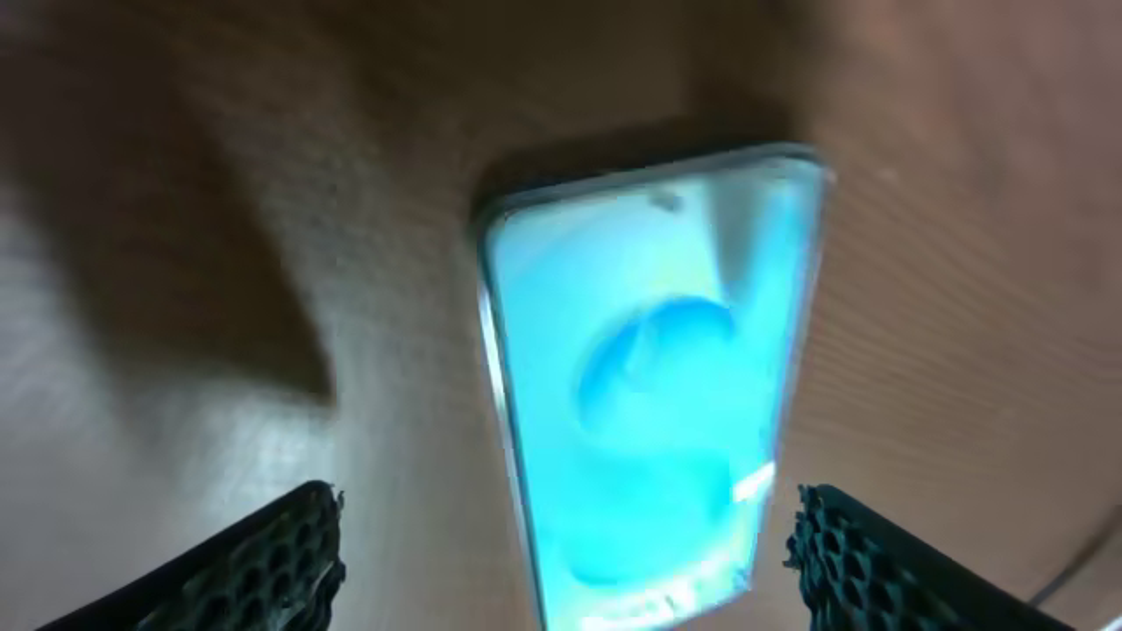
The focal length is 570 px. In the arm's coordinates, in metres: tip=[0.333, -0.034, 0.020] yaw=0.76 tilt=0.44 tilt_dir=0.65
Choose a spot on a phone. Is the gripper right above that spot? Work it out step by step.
Phone: pixel (649, 263)
Going straight down, the gripper lands at: (509, 429)
Offset right in the image ≈ 0.027 m
Offset up in the image ≈ 0.034 m
Image right, in the arm's axes = (cos(yaw), sin(yaw)) = (cos(0.76), sin(0.76)) = (0.725, 0.689)
Image up, in the arm's axes = (-sin(yaw), cos(yaw)) = (-0.689, 0.725)
Move = offset right · image right + offset up · image up = 0.027 · (0.725, 0.689) + 0.034 · (-0.689, 0.725) = (-0.004, 0.043) m
Target = tip + move = (0.333, -0.034) + (-0.004, 0.043) = (0.329, 0.009) m
Distance to move = √((-0.004)² + 0.043²) = 0.043 m
Lined up (within 0.02 m)? 0.043 ≥ 0.02, so no
